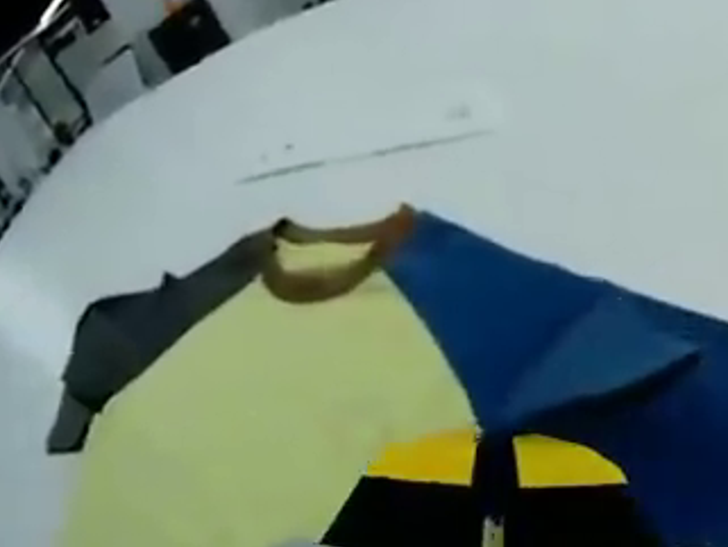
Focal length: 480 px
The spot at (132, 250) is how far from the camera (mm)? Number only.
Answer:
566
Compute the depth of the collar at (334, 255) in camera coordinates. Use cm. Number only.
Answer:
33.9
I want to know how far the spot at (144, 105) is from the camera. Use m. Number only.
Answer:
1.293
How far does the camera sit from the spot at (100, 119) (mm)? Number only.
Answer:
1608
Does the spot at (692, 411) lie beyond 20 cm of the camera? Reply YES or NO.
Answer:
NO
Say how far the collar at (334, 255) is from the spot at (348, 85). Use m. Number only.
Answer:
0.305
